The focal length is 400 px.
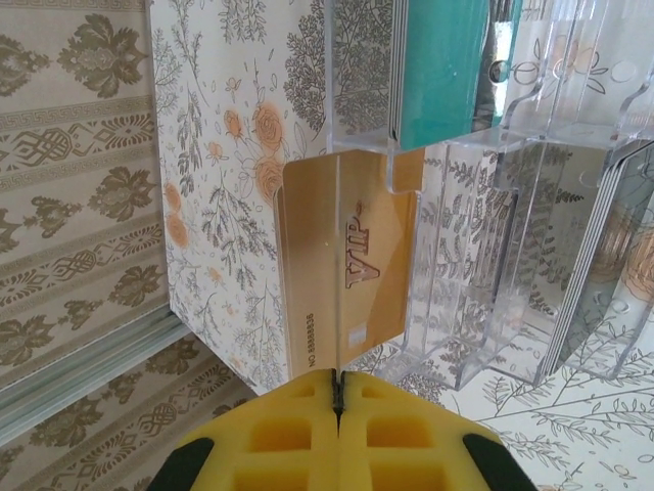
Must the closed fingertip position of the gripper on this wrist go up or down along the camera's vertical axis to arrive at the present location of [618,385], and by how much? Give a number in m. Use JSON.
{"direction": "down", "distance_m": 0.034}

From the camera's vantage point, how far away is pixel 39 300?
42.2 centimetres

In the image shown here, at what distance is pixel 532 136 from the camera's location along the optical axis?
17.5 centimetres

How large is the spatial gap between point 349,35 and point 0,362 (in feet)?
1.597

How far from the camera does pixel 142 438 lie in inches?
18.29

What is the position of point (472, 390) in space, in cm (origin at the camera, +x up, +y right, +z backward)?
(-9.2, 9.1, -25.4)

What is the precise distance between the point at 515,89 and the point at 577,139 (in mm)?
34

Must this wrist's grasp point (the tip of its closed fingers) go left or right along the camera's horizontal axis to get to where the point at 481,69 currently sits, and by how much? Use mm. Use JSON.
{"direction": "right", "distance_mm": 43}

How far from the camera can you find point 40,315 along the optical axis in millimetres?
432

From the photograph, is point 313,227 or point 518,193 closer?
point 313,227

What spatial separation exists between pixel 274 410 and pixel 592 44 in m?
0.172

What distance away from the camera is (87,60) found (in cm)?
33.6

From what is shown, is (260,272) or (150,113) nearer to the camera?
(260,272)

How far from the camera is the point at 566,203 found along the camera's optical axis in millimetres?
177

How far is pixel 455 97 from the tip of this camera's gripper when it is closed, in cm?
8.7

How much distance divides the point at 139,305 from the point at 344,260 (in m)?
0.488

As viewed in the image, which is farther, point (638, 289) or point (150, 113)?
point (150, 113)

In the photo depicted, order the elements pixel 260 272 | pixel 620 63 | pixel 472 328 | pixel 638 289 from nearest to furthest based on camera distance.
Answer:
pixel 620 63 → pixel 638 289 → pixel 472 328 → pixel 260 272

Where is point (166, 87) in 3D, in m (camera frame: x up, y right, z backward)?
(0.137, -0.142, -0.341)

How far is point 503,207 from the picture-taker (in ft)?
0.644

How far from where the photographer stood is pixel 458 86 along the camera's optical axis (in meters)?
0.113

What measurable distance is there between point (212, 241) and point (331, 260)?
0.929 feet

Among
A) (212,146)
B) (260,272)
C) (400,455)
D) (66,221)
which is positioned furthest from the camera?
(66,221)

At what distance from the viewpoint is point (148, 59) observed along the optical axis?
0.377m

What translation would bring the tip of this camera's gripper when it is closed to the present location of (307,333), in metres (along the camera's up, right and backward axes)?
(0.003, -0.010, -0.049)

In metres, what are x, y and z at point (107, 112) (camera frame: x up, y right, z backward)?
(0.127, -0.211, -0.373)

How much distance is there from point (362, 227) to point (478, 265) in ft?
0.355
